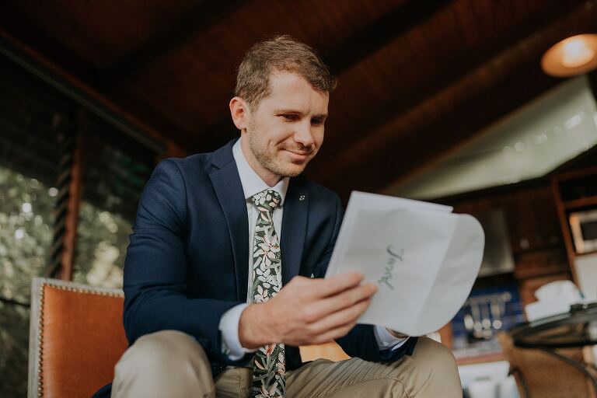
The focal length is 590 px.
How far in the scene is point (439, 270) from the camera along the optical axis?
897 millimetres

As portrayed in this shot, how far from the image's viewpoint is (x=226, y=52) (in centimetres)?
389

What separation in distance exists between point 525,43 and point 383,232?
5.25 meters

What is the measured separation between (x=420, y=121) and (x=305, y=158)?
4.96 meters

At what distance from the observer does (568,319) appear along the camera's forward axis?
84.7 inches

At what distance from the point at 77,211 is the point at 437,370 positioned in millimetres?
2923

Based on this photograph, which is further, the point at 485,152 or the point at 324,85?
the point at 485,152

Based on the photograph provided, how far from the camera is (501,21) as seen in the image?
5012mm

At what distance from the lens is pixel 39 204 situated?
3.32 metres

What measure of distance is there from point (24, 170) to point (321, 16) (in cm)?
210

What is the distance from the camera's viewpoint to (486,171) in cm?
649

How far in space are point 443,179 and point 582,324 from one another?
12.9 ft

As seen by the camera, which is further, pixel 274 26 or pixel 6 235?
pixel 274 26

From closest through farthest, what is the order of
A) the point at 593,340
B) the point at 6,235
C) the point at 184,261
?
the point at 184,261, the point at 593,340, the point at 6,235

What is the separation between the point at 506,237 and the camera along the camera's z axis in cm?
589

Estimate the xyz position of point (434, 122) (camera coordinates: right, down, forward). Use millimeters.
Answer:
(1423, -799, 6203)

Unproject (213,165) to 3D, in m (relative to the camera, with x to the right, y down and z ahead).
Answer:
(-0.19, -0.07, 1.31)

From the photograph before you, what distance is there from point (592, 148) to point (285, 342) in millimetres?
5944

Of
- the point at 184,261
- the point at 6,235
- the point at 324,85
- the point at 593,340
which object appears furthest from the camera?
the point at 6,235

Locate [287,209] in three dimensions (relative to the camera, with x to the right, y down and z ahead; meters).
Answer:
(-0.03, 0.02, 1.32)

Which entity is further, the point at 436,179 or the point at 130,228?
the point at 436,179

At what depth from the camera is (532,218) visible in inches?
234

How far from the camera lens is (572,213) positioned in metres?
5.77
